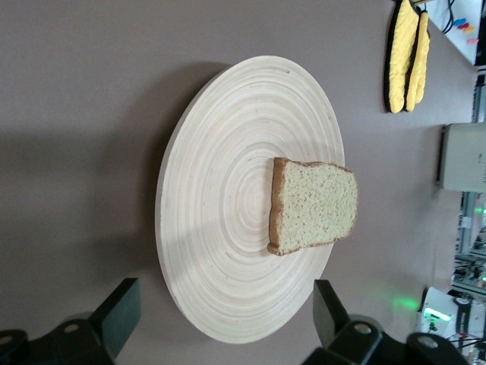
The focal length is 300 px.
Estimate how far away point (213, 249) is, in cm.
29.5
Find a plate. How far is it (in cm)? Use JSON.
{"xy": [263, 109], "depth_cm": 31.9}
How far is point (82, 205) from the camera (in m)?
0.22
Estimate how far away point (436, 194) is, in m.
1.14
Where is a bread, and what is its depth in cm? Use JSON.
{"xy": [314, 194], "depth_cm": 38.0}
